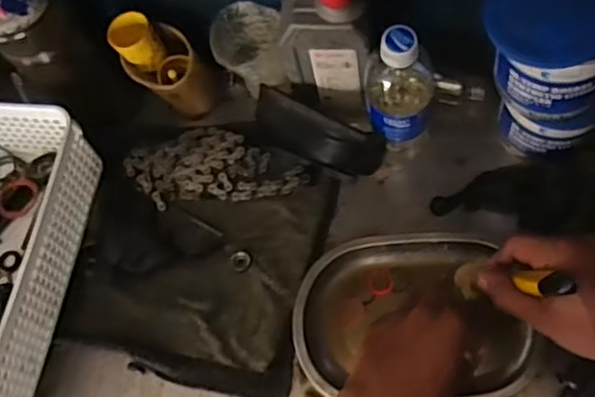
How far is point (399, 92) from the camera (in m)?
0.564
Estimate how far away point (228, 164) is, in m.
0.632
